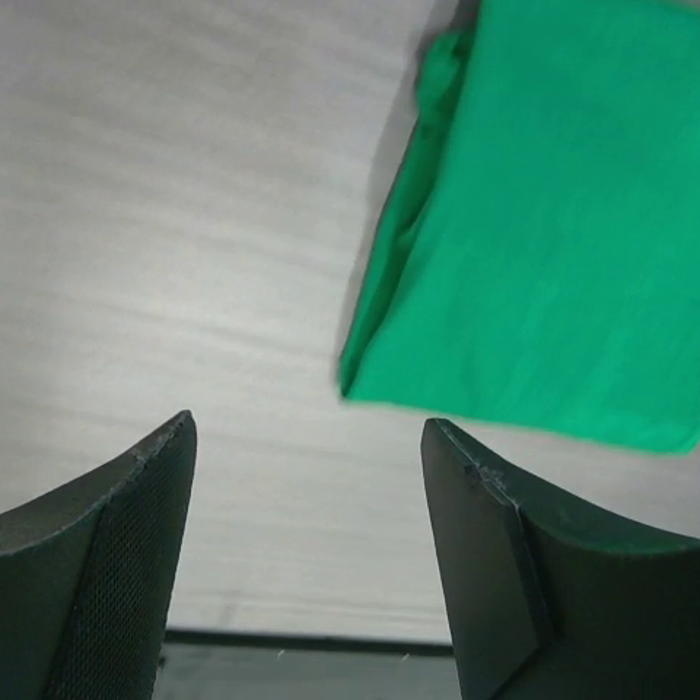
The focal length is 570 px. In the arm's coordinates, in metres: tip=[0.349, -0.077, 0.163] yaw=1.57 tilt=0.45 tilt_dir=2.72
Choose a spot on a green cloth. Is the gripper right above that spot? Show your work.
Green cloth: pixel (582, 254)
Spot straight below the gripper: (257, 254)
Offset right in the picture ≈ 0.170 m
Offset up in the picture ≈ -0.005 m
Picture right, in the arm's axes = (cos(yaw), sin(yaw)) = (cos(1.57), sin(1.57)) = (0.001, 1.000)
Picture up, in the arm's axes = (-sin(yaw), cos(yaw)) = (-1.000, 0.001)
Move = offset right × picture right + offset up × picture up = 0.170 × (0.001, 1.000) + (-0.005) × (-1.000, 0.001) = (0.005, 0.170) m
Goal = tip + move = (0.349, -0.077) + (0.005, 0.170) = (0.354, 0.093) m
Distance to move = √(0.005² + 0.170²) = 0.170 m
Lined up (within 0.02 m)? 0.170 ≥ 0.02, so no
